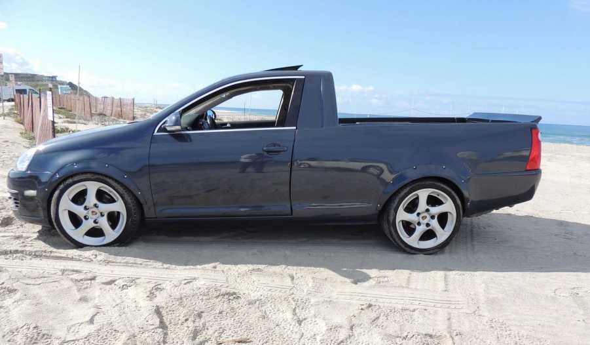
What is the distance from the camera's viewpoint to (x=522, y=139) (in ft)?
12.6

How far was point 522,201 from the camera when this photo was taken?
396 cm

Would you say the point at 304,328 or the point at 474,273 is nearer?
the point at 304,328

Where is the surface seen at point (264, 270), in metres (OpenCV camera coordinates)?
(-0.25, 0.81, 3.36)

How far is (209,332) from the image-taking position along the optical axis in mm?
2430

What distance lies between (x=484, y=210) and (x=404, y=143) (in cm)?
106

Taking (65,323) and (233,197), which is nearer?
(65,323)

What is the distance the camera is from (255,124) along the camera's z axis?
190 inches

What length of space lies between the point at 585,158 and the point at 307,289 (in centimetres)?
1373

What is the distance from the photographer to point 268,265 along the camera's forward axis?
3.48 meters

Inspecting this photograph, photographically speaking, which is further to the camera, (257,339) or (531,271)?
(531,271)

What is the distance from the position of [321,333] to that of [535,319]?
1.48 m

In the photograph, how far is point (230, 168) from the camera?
3.65m

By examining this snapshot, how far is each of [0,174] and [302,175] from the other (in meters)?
6.12

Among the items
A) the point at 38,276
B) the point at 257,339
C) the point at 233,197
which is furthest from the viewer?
the point at 233,197

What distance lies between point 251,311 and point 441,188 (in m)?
2.13

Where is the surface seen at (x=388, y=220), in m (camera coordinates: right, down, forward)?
(0.89, 0.46, 3.85)

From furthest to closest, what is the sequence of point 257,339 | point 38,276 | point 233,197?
point 233,197, point 38,276, point 257,339

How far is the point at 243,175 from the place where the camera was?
3654 millimetres

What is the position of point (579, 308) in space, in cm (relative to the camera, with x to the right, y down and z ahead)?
(204, 97, 291)

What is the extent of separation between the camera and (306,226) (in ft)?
15.3

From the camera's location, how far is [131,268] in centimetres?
332

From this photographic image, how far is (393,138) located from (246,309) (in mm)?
2034
